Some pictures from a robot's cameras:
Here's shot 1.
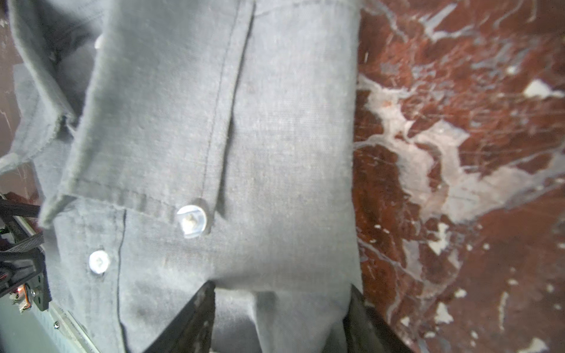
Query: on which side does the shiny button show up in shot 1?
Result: left
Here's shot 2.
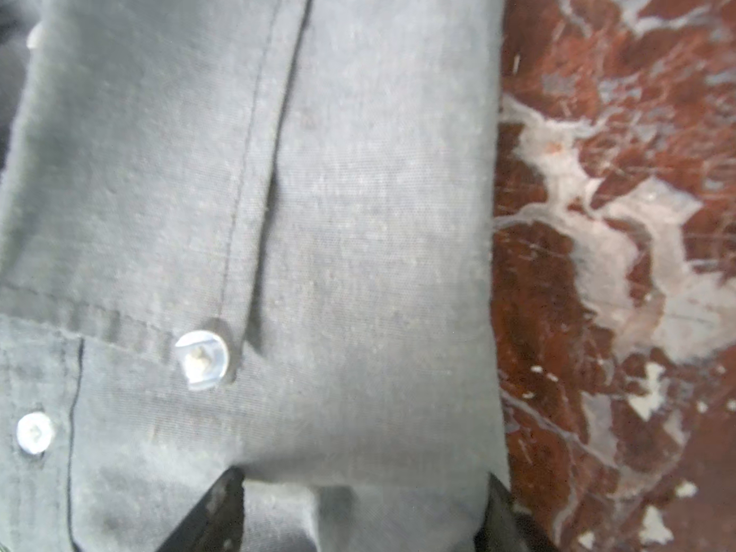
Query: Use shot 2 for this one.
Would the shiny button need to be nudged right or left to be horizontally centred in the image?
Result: right
